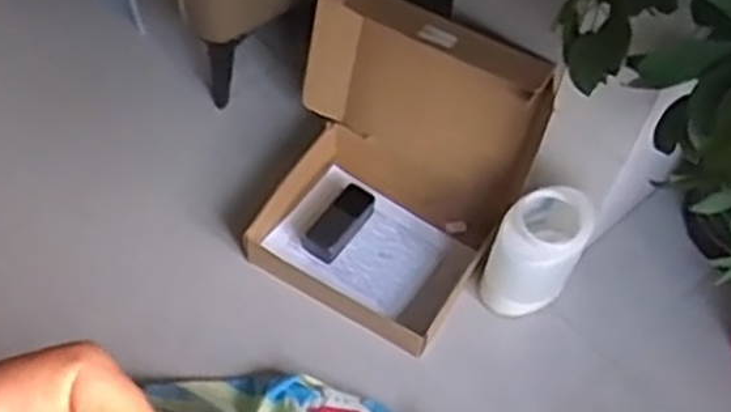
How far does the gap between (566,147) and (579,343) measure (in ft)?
0.985

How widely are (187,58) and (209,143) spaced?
166mm

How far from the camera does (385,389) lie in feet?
4.355

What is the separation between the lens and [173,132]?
157.4 cm

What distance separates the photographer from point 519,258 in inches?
52.70

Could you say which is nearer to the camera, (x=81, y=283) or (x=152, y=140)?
(x=81, y=283)

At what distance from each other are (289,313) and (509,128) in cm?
42.5

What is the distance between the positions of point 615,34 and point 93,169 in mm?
916

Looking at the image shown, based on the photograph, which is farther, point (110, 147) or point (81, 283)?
point (110, 147)

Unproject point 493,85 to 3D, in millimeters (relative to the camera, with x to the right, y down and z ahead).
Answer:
(178, -167, 1295)

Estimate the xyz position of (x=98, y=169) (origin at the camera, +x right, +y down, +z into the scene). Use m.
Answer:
(-0.447, -0.061, 1.556)

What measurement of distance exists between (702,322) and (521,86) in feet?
1.555

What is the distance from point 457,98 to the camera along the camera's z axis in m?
1.349

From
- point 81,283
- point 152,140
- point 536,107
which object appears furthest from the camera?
point 152,140

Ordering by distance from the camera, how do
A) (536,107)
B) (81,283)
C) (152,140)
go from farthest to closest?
(152,140) > (81,283) > (536,107)

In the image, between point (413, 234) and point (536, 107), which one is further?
point (413, 234)

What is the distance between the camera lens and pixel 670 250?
1451mm

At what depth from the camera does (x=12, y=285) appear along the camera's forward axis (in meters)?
1.492

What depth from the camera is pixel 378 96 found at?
144.1 cm

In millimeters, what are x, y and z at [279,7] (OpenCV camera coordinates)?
(-137, -315, 1478)

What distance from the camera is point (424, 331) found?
1.394 m

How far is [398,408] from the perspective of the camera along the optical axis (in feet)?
4.319

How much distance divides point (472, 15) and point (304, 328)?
0.529 meters
